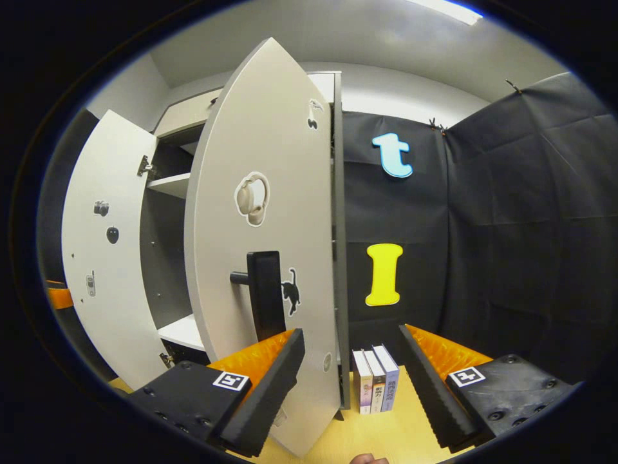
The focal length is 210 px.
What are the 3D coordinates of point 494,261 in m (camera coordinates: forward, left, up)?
(0.569, -0.731, -0.136)

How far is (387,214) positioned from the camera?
0.874 metres

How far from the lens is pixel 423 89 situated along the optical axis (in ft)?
3.159

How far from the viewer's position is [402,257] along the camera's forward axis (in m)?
0.860

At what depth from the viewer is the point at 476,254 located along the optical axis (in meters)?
0.676

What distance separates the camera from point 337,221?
34.5cm

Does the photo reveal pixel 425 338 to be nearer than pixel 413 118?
Yes

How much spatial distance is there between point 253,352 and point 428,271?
3.181 ft

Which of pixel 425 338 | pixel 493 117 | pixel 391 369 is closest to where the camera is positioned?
pixel 425 338

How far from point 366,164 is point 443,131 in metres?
0.600

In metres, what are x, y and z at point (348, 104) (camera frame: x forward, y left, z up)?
(0.966, -0.189, 0.845)

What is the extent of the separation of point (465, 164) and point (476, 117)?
1.020 ft

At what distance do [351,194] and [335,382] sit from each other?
2.611 ft

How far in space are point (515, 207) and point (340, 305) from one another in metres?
0.763

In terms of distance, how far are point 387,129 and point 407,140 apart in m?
0.127

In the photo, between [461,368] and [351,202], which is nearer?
[461,368]

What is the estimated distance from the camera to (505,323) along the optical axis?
0.439 m

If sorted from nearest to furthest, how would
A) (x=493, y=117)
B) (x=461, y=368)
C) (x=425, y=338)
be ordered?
(x=461, y=368)
(x=425, y=338)
(x=493, y=117)

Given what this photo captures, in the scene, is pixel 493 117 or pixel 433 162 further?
pixel 433 162

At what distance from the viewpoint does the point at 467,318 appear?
2.170 ft

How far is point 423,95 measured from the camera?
959 millimetres

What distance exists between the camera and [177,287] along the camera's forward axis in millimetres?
544

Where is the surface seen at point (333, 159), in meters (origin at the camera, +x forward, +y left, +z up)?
(0.358, -0.042, 0.152)
